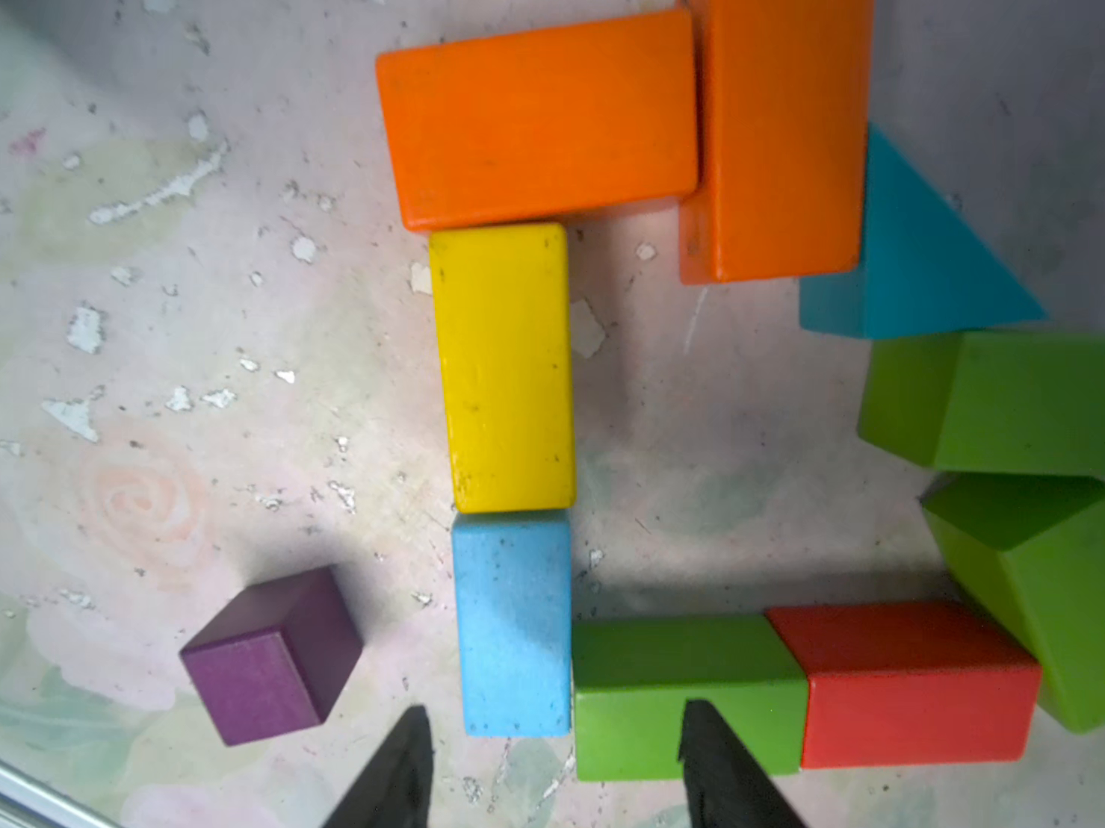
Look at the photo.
### What's the span of the blue brick at column 514, row 625 along its longest direction (centimetres)? No need to be exact.
Approx. 6 cm

### Distance of the red brick at column 910, row 683 from the lens (centimetres)? No need to be exact.
Approx. 13 cm

### How far away does the orange brick at column 536, row 121 sit from the point where this was shot (centimetres)? No need to be exact.
Approx. 10 cm

### The blue brick at column 514, row 625: how wide (centimetres)? No need to be exact.
Approx. 3 cm

### Which is nearest the camera out of the blue brick at column 514, row 625 and the teal triangle?
The teal triangle

